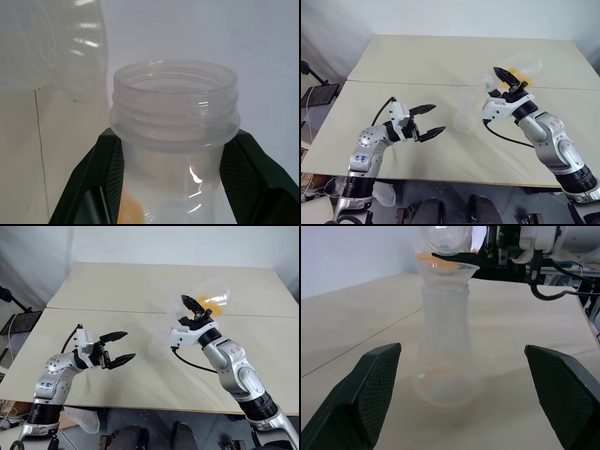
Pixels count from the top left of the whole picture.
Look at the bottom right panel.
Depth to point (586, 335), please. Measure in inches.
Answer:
14.8 in
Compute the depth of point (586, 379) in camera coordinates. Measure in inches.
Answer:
2.5 in
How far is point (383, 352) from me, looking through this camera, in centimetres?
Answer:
8.0 cm
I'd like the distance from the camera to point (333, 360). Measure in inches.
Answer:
11.5 in
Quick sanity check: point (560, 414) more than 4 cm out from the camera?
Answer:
yes
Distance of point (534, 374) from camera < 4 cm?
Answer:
no
